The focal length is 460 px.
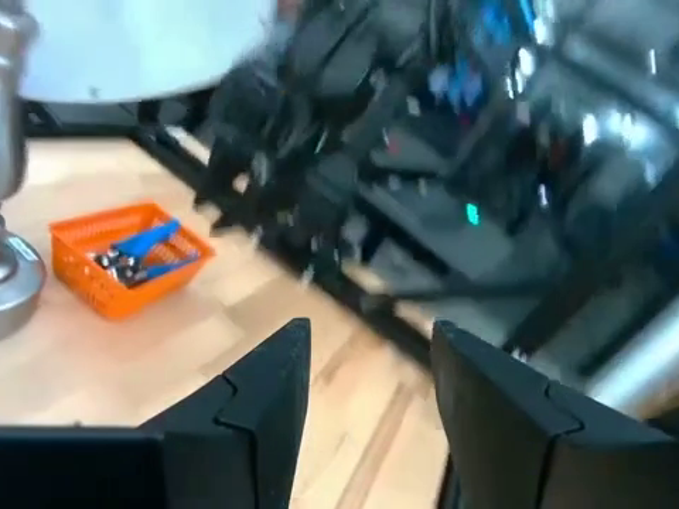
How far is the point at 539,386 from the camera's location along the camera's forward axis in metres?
0.072

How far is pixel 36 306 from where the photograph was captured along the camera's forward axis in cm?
41.3

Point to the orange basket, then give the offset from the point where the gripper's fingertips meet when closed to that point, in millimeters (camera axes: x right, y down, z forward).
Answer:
[132,255], offset (-236, -19, 388)

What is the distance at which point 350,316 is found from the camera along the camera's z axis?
74.1cm

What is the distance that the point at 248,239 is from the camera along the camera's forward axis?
0.762 metres

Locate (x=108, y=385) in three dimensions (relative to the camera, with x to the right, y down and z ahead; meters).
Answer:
(-0.207, 0.117, 0.401)

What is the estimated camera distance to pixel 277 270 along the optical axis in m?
0.731

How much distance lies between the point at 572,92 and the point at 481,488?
265.3cm

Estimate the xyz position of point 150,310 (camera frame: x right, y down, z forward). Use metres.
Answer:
(-0.211, 0.062, 0.504)

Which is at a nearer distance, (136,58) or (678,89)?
(136,58)

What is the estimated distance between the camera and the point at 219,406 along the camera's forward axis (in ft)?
0.208

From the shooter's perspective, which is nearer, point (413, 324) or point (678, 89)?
point (413, 324)

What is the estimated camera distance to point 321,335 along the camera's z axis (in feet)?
2.138

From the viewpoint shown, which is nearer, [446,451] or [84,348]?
[84,348]

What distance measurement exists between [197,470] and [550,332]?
2.171ft

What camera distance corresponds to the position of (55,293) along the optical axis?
45.1 cm

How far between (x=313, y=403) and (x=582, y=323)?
40.2cm

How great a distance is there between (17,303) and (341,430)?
13.72 inches
